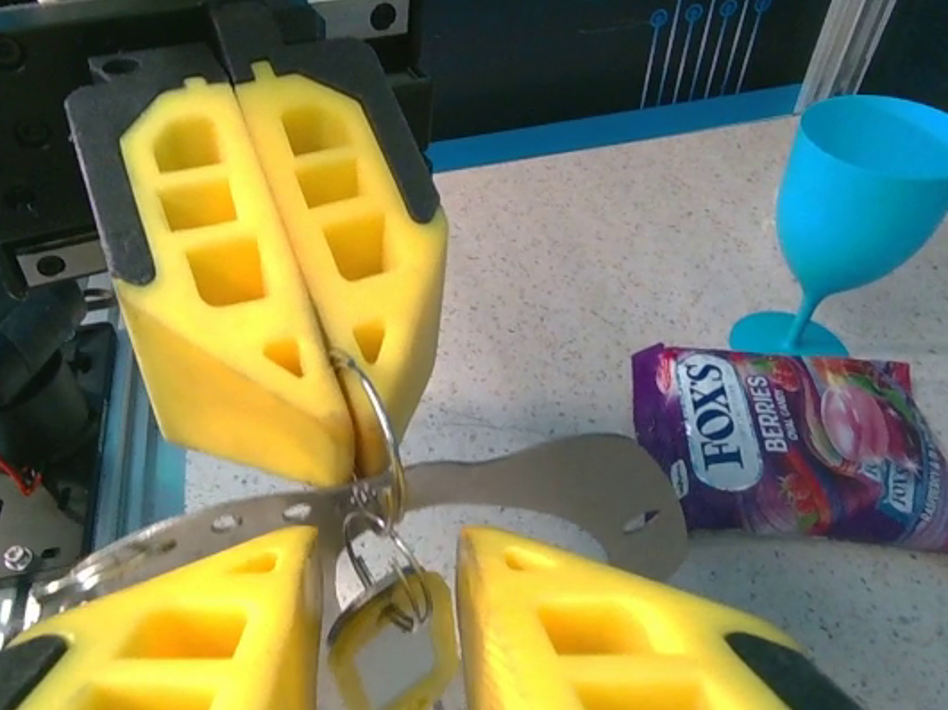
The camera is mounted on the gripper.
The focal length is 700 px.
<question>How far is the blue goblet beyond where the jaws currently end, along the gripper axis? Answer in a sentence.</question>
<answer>That'd be 10.5 in.</answer>
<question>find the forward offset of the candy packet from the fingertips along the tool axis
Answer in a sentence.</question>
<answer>That'd be 9.5 in.</answer>
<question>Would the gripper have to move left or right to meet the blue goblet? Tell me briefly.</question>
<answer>Right for the blue goblet.</answer>
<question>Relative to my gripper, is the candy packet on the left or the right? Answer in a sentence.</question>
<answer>That's right.</answer>
